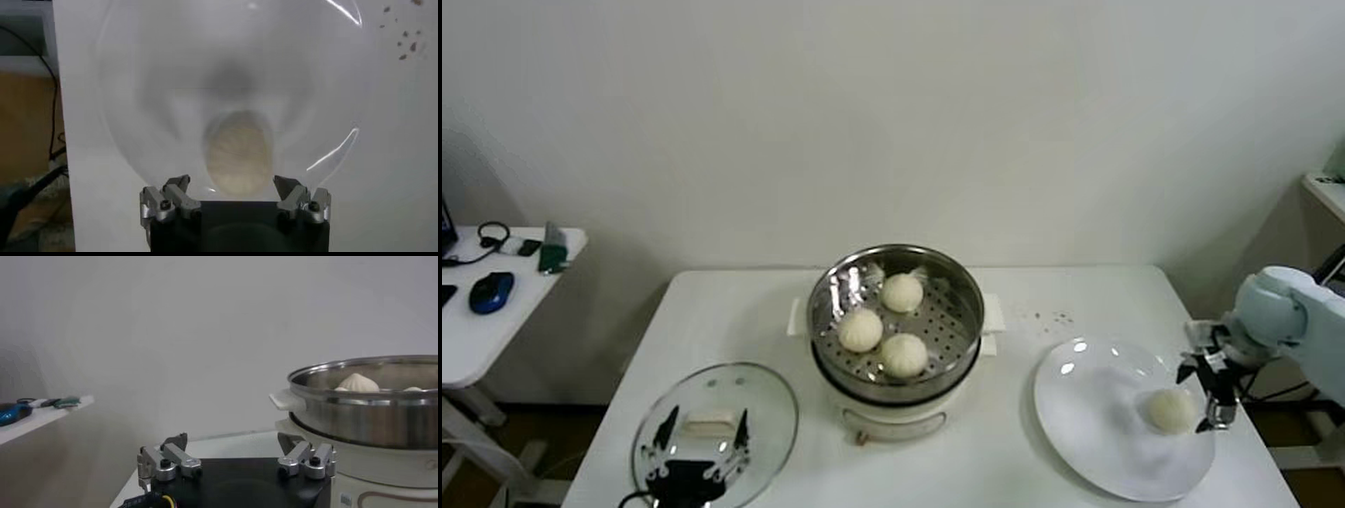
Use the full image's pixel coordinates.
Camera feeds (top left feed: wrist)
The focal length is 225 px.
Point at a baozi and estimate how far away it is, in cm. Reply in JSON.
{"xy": [240, 153], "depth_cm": 28.2}
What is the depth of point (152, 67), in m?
0.267
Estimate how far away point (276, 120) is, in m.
0.285
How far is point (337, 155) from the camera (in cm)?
29.3
